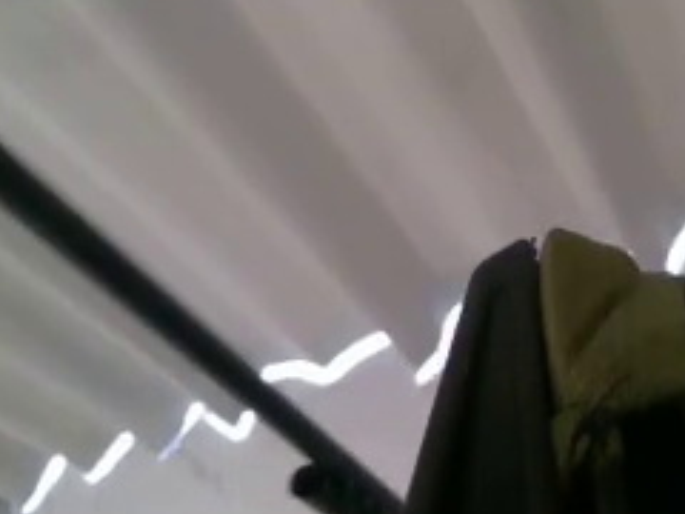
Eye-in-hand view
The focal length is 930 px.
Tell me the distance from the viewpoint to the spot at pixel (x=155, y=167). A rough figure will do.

1.3 m

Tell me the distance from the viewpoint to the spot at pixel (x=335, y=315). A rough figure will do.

1.5 m

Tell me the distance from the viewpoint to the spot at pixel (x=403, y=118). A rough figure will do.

1.2 m

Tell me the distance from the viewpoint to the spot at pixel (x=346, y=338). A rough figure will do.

1.6 m

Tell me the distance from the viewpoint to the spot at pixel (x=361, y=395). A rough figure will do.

1.6 m

